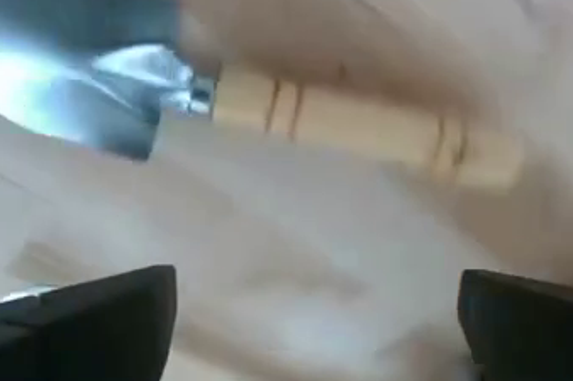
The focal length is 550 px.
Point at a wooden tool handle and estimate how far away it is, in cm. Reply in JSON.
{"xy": [311, 115], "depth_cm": 17.2}
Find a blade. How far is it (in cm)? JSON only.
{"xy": [24, 36], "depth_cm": 15.6}
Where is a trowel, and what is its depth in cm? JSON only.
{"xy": [55, 48], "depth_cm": 15.8}
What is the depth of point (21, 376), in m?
0.058
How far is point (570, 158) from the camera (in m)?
0.197
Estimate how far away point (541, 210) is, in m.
0.211
